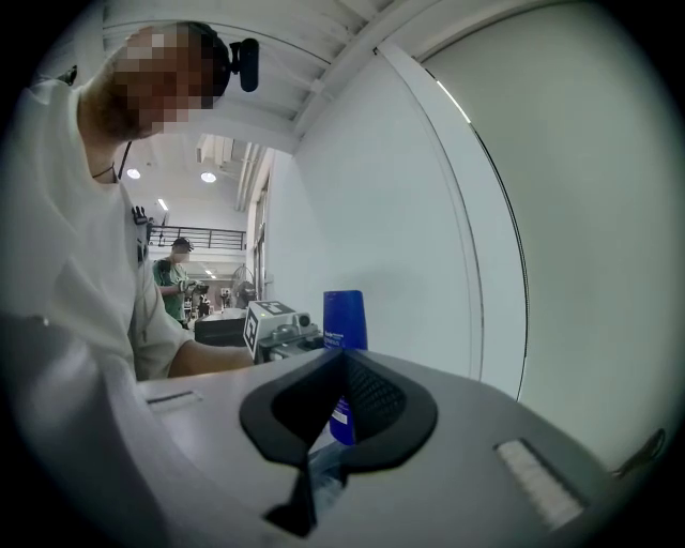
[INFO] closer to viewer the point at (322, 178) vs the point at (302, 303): point at (322, 178)
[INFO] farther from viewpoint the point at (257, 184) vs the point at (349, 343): point at (257, 184)
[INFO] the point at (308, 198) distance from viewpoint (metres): 1.012
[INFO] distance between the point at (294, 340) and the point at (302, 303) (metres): 0.859
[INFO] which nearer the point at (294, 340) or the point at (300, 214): point at (294, 340)
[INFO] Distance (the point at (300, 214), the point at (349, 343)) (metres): 1.135
